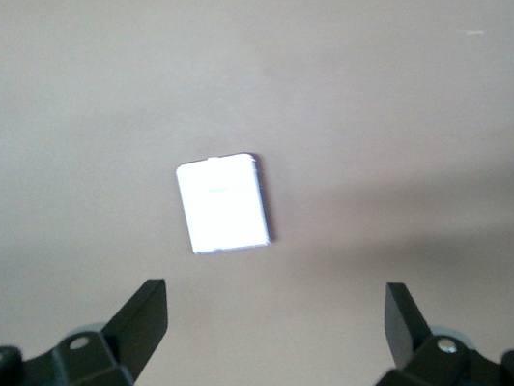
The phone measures 0.079 m across.
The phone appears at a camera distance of 0.362 m.
